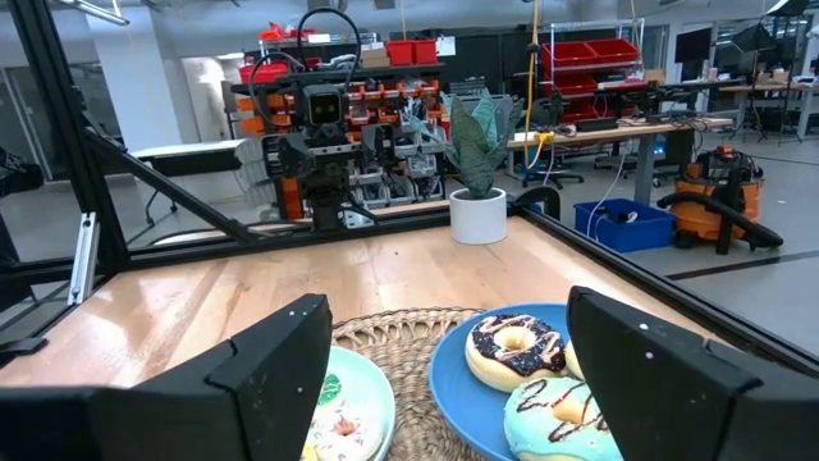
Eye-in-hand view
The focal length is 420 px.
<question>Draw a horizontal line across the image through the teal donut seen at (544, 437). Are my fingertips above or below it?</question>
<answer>above</answer>
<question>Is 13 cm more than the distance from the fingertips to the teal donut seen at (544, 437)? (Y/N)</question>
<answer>N</answer>
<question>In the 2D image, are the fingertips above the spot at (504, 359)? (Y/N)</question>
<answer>Y</answer>
